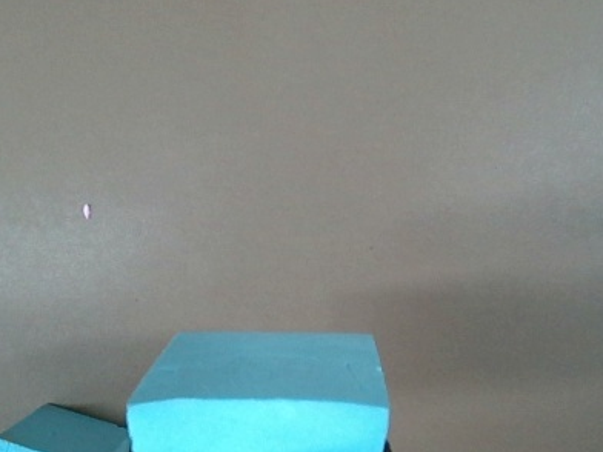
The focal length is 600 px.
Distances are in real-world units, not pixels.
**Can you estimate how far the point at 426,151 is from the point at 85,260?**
0.218 metres.

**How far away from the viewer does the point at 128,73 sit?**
0.365 metres.

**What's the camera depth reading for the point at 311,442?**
0.127 metres.

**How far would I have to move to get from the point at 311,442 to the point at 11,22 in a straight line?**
0.344 metres.

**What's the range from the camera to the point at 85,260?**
0.365 metres.

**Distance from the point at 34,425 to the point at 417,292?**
0.236 metres.

